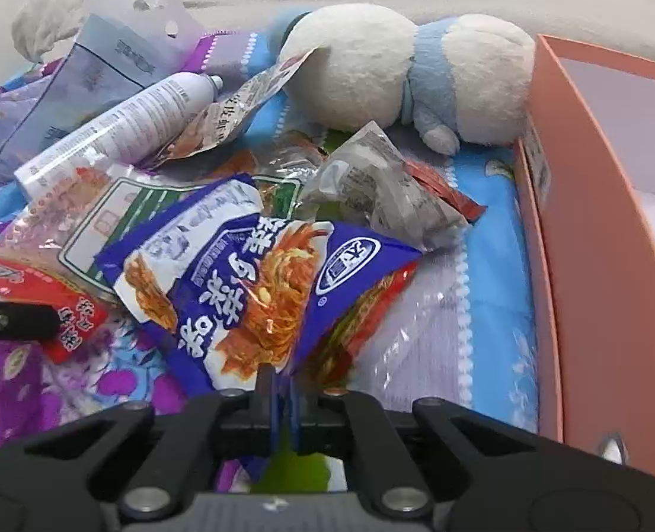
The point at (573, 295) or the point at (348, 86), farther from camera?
point at (348, 86)

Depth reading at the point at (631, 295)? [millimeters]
122

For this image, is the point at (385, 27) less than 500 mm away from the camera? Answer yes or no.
Yes.

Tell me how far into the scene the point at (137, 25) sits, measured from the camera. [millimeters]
352

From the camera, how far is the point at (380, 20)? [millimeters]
327

